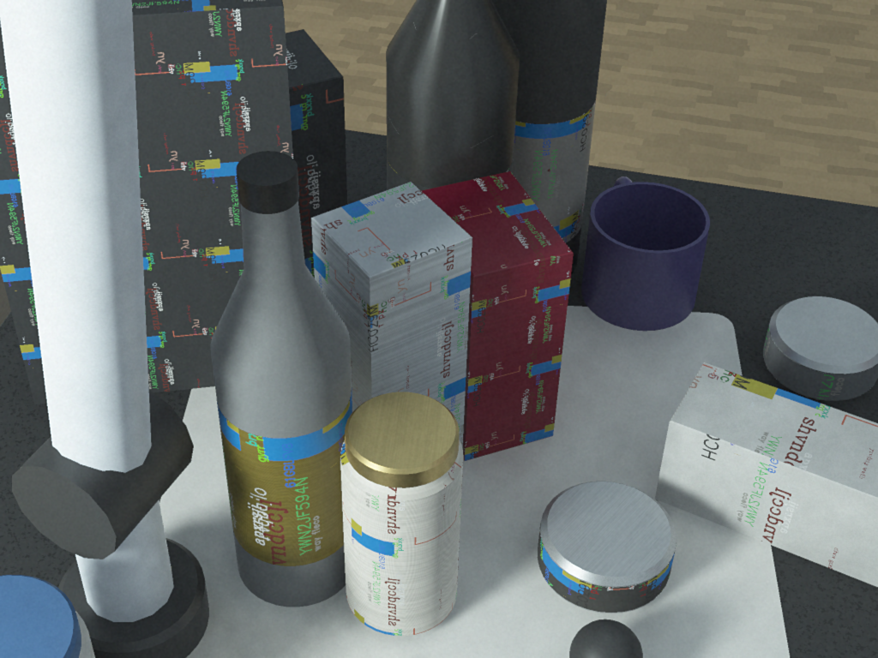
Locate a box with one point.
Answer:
(509, 312)

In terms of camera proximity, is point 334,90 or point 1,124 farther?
point 334,90

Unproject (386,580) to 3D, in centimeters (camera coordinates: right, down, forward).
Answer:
(-3.0, 14.5, 76.9)

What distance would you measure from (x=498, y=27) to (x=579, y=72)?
107 mm

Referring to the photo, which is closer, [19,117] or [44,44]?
[44,44]

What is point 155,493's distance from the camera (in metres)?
0.714

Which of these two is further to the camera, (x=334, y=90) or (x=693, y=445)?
(x=334, y=90)

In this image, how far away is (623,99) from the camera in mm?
3000

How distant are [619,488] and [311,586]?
0.674 feet

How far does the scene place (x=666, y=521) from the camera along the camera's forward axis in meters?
0.836

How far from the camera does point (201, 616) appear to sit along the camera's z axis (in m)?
0.793

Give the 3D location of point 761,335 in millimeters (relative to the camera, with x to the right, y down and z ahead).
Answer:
(248, 5, 1025)

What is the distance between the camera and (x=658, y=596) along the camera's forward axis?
83.6 centimetres

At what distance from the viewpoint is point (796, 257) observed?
1099 millimetres

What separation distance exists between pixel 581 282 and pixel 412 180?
22.5cm

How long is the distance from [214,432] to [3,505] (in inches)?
5.82

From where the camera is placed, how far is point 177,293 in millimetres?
907

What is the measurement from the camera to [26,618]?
0.665 meters
